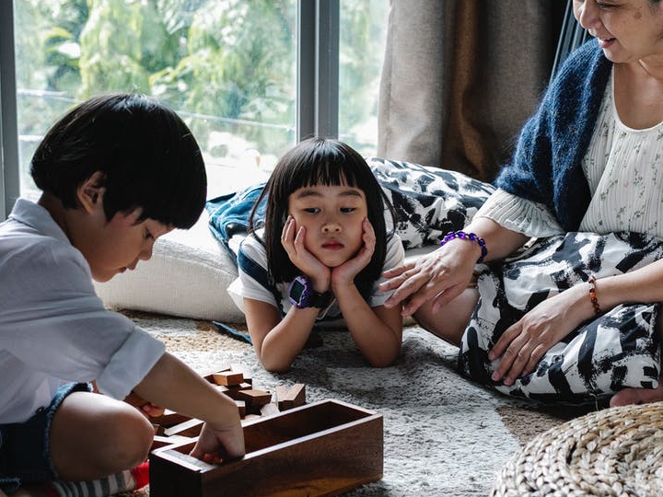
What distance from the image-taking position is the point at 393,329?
80.3 inches

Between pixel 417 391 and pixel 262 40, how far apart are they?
1.81m

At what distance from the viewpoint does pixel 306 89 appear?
3.46 metres

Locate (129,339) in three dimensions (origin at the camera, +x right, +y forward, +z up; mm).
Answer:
(-230, 1235, -103)

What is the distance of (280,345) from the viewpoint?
78.0 inches

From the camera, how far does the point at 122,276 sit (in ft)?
7.91

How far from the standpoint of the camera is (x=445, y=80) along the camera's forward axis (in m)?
3.24

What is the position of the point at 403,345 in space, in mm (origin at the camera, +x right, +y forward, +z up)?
(147, 2191, -198)

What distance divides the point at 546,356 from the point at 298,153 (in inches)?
23.3

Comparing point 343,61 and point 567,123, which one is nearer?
point 567,123

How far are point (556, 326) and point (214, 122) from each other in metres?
1.88

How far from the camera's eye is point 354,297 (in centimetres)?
197

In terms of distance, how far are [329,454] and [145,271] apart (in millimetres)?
1064

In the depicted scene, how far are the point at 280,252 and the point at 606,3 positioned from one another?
29.2 inches

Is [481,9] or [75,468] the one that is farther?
[481,9]

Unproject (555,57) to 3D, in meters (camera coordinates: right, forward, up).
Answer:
(0.63, 3.02, 0.54)

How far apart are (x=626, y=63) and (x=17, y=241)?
113 cm

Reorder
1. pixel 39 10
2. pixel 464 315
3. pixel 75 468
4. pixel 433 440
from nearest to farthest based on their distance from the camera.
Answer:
1. pixel 75 468
2. pixel 433 440
3. pixel 464 315
4. pixel 39 10

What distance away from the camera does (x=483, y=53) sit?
3265 millimetres

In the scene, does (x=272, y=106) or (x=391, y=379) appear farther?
(x=272, y=106)

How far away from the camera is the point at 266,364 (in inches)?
79.3

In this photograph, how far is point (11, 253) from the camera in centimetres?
126

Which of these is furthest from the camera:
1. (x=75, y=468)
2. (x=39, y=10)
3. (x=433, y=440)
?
(x=39, y=10)
